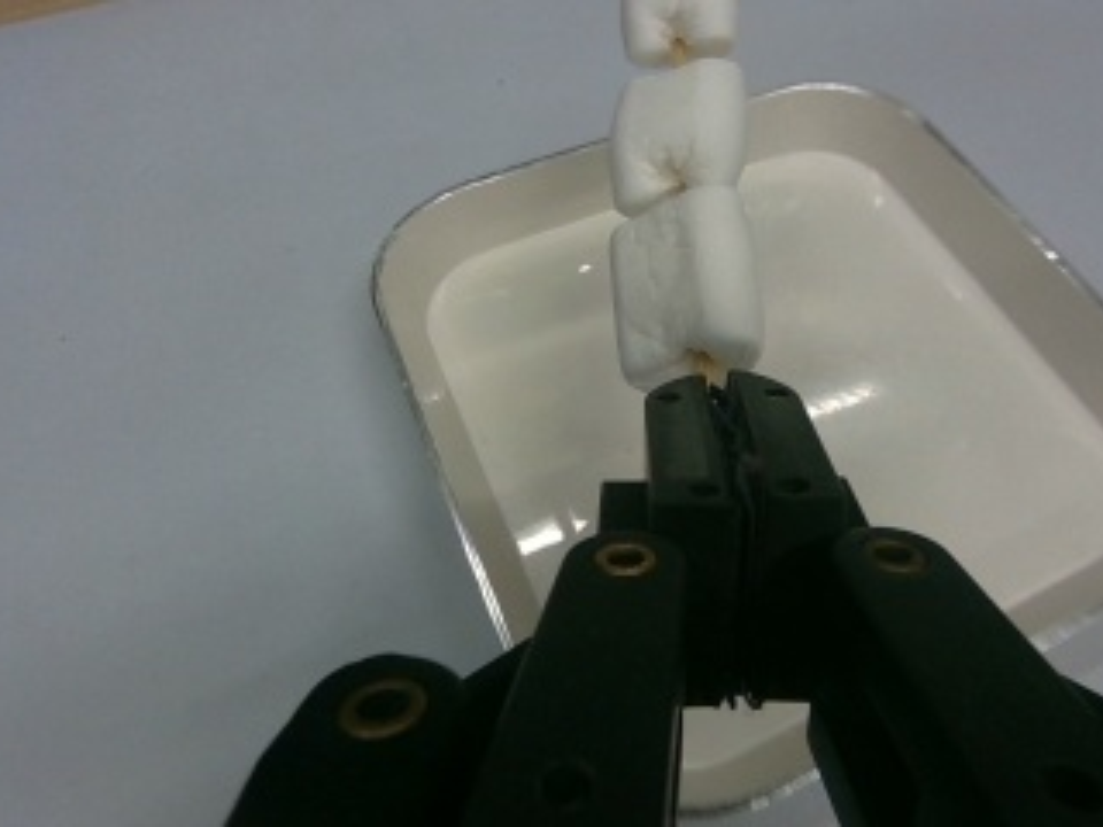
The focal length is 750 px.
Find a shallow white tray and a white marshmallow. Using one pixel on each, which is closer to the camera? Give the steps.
Shallow white tray: at (1018, 439), depth: about 17.3 cm
White marshmallow: at (677, 146), depth: about 11.0 cm
Depths: 11.0 < 17.3
Closer: white marshmallow
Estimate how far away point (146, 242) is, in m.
0.200
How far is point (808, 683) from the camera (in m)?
0.078
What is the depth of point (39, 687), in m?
0.144
